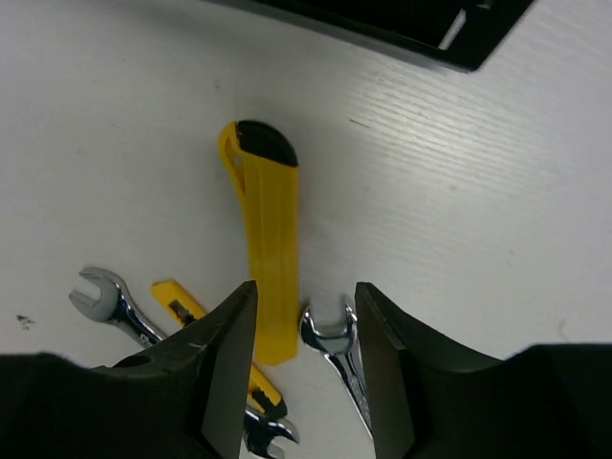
Point [169, 293] and the flat yellow plastic cutter seen at [270, 254] sit about 6.0 centimeters from each other.
Between point [36, 421] and point [266, 75], the more distant from the lens is point [266, 75].
From where the picture was taken, the flat yellow plastic cutter seen at [270, 254] is about 17.1 centimeters away.
The long yellow knife seen at [268, 229] and point [32, 30] sit about 12.6 centimeters from each other.
The distance from the camera to point [208, 55] is 15.3 centimeters.
